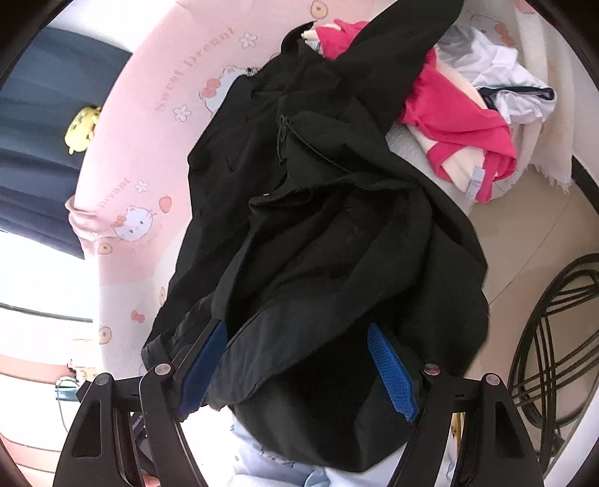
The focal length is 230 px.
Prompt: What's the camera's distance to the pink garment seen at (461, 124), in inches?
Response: Close to 7.1 in.

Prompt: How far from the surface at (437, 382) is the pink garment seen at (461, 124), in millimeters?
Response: roughly 264 mm

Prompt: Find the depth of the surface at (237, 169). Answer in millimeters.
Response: 361 mm or so.

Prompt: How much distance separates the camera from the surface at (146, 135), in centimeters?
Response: It's 52.2 cm away.

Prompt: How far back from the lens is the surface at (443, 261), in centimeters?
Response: Estimated at 11.6 cm.

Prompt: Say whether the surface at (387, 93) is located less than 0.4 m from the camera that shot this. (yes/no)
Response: yes

